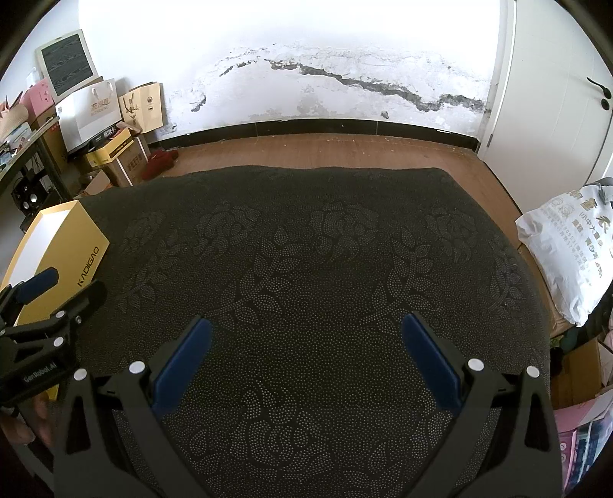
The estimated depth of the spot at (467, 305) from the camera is 22.5 centimetres.
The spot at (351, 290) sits 24.8 centimetres from the camera.
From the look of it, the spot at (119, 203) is 38.2 centimetres from the camera.
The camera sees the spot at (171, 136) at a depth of 140.0 centimetres.
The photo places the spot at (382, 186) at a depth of 35.6 centimetres.
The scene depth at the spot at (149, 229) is 32.2 centimetres.
